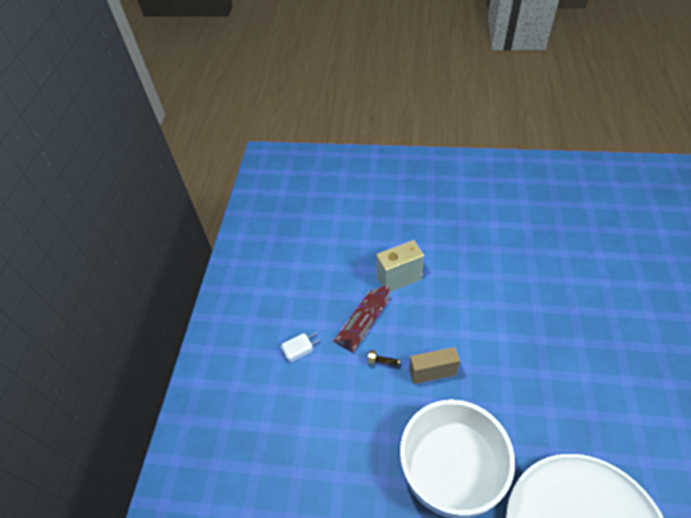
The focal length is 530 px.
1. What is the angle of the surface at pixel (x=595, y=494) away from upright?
89°.
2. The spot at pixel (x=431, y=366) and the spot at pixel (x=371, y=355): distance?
9cm.
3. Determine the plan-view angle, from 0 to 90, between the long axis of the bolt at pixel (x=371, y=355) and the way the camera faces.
73°.
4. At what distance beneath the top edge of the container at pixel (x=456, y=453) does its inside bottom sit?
5cm.
